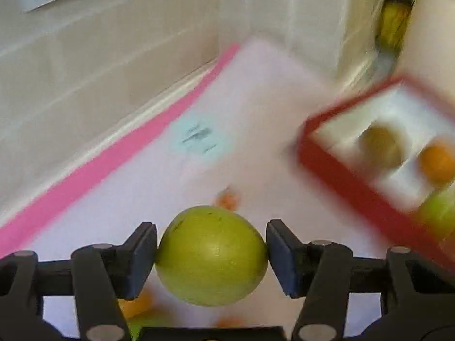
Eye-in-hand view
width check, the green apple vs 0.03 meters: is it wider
yes
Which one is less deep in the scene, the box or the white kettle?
box
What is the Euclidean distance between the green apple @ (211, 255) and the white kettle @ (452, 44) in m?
0.497
